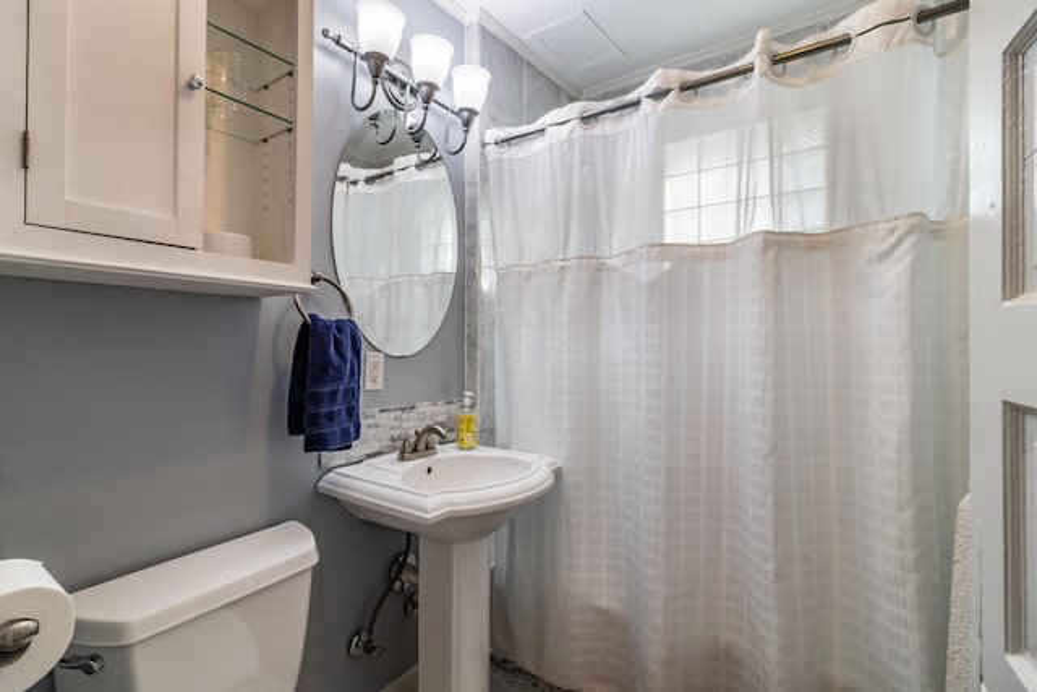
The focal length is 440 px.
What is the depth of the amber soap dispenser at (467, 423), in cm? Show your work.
Edge pixels: (465, 391), (467, 450)
Real span ≈ 21.0 cm
Apparent span = √((467 − 465)² + (450 − 391)²) = 59 px
Depth = focal length × real span / apparent span = 440 × 21.0 / 59 = 156.6 cm
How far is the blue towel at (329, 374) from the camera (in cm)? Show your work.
Edge pixels: (323, 317), (322, 452)
Real span ≈ 34.3 cm
Apparent span = √((323 − 322)² + (452 − 317)²) = 135 px
Depth = focal length × real span / apparent span = 440 × 34.3 / 135 = 111.8 cm
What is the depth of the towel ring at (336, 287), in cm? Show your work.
Edge pixels: (292, 300), (350, 300)
Real span ≈ 16.2 cm
Apparent span = 350 − 292 = 58 px
Depth = focal length × real span / apparent span = 440 × 16.2 / 58 = 122.9 cm
